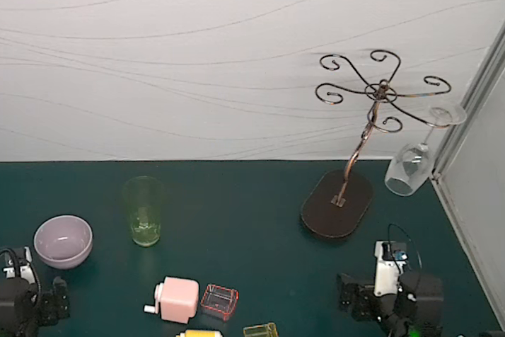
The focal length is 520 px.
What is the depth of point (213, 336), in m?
0.869
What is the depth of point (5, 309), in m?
0.728
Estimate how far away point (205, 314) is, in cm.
99.6
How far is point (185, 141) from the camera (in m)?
1.255
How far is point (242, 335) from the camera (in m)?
0.935
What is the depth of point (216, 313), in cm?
99.3
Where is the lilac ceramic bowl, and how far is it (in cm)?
(64, 241), 104.7 cm
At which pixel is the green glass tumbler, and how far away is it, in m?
(145, 211), 1.015 m
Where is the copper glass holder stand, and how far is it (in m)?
(340, 201), 1.144 m
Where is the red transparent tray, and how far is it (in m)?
(221, 305), 0.995 m
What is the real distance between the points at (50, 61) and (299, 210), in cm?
62.1
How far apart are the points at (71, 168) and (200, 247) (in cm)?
35.8
